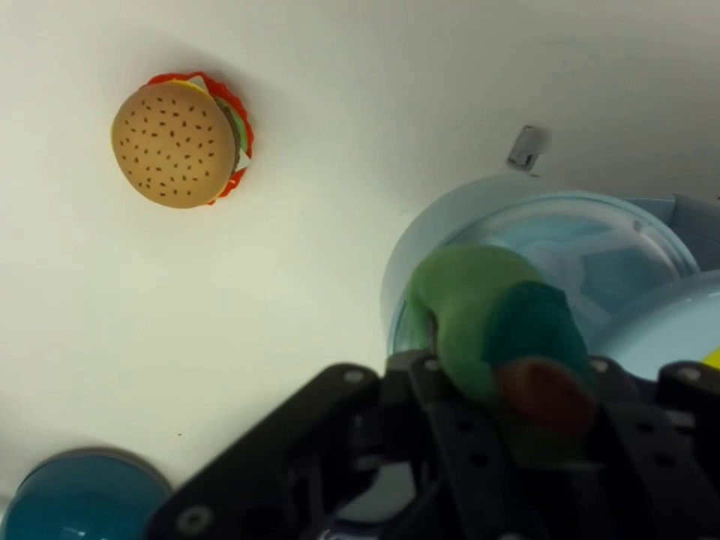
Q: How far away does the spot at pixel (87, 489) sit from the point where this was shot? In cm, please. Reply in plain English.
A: The image puts the spot at pixel (87, 489) at a depth of 38.8 centimetres.
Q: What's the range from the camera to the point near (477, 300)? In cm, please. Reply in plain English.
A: From the lens, the point near (477, 300) is about 13.9 centimetres away.
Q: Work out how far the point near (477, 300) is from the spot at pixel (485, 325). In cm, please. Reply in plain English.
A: Measured point to point, the point near (477, 300) and the spot at pixel (485, 325) are 1.1 centimetres apart.
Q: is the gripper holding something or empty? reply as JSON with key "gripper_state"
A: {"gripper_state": "holding"}
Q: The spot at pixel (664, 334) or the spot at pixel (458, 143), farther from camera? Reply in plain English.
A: For the spot at pixel (664, 334) versus the spot at pixel (458, 143), the deeper object is the spot at pixel (458, 143).
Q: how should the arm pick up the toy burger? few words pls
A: Grip gently around its sides
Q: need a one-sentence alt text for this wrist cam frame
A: A black gripper holds a green object above a white table with a toy burger and some blue dishware.
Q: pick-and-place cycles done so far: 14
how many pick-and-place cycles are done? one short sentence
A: 14 pick-and-place cycles are done so far.
